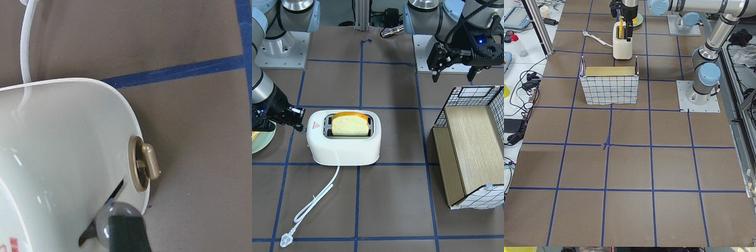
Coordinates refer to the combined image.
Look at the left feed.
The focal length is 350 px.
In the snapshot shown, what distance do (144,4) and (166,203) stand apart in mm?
162

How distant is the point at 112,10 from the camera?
0.887ft

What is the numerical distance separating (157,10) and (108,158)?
127 millimetres

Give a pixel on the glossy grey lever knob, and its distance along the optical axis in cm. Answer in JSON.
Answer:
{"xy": [110, 212], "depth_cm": 16.7}

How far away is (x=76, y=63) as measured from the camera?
0.944 ft

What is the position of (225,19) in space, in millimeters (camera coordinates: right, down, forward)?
(72, -76, 252)

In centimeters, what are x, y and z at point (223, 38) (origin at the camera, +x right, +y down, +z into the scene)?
(7.0, -6.3, 25.6)

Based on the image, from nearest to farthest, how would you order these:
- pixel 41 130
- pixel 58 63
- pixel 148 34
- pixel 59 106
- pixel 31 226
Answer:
pixel 31 226 < pixel 41 130 < pixel 59 106 < pixel 148 34 < pixel 58 63

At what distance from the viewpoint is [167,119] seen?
0.919 ft

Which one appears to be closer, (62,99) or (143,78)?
(62,99)

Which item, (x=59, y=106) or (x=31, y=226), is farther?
(x=59, y=106)

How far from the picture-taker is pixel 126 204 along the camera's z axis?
172 mm

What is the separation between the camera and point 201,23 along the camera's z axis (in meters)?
0.26

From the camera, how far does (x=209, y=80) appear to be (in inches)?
10.45

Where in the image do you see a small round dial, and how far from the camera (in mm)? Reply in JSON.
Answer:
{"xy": [143, 165], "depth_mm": 248}

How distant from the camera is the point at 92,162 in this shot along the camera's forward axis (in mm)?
185

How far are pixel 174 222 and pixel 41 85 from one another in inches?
6.21

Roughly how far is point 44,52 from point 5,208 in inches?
7.04

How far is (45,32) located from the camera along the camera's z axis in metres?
0.29
